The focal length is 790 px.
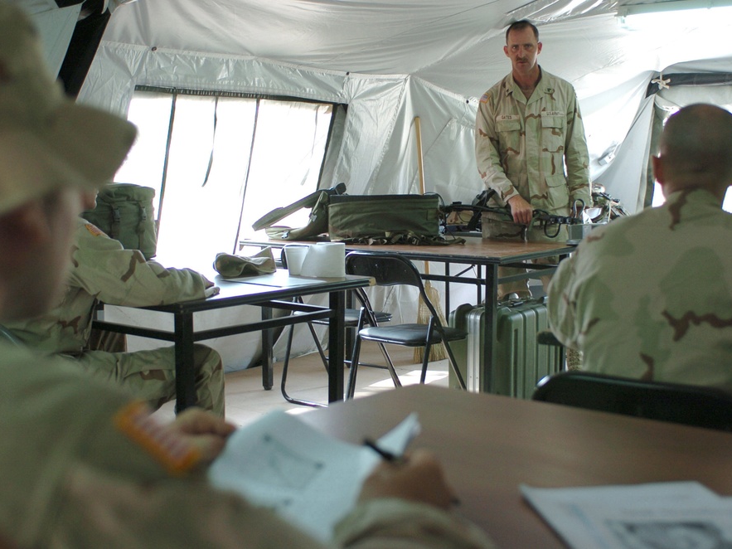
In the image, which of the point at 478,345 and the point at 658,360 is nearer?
the point at 658,360

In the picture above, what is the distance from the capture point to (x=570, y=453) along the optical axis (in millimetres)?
1054

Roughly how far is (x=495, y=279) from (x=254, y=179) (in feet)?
8.40

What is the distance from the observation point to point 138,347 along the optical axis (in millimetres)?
4927

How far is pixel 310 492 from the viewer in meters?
0.87

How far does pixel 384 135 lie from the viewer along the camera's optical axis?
254 inches

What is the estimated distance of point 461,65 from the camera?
21.8ft

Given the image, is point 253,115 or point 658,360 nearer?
point 658,360

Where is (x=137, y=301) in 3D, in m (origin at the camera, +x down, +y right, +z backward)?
(0.09, -0.73, -2.53)

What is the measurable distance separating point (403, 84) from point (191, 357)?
4.37 meters

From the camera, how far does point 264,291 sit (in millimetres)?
2753

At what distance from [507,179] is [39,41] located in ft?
13.2

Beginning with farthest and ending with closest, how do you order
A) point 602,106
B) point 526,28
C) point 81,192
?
point 602,106
point 526,28
point 81,192

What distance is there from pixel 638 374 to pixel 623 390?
0.26m

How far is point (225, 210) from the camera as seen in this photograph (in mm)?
5466

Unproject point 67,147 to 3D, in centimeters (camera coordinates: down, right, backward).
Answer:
(-9, -21, -55)

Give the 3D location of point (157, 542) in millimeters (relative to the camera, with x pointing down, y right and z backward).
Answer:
(157, -123, -464)

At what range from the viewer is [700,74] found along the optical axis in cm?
928

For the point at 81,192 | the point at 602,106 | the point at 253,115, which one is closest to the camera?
the point at 81,192

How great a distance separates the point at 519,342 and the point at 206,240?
250 centimetres

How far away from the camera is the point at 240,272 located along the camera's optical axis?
10.6ft

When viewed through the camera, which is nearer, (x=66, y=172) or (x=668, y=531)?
(x=66, y=172)

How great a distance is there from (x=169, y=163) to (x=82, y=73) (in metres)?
1.49
